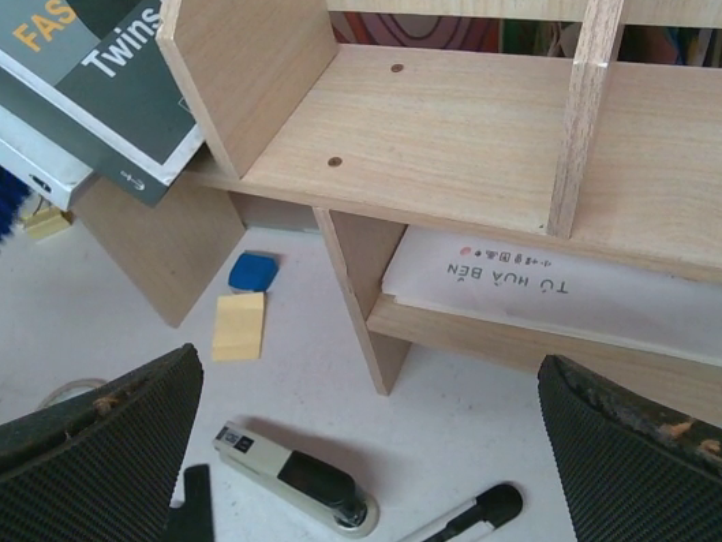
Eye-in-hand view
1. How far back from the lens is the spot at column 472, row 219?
around 26.8 centimetres
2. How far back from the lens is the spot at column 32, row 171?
around 30.3 centimetres
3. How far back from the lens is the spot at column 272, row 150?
around 33.2 centimetres
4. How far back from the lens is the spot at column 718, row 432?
around 8.8 centimetres
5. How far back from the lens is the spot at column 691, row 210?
around 24.3 centimetres
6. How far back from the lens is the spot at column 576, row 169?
around 21.7 centimetres
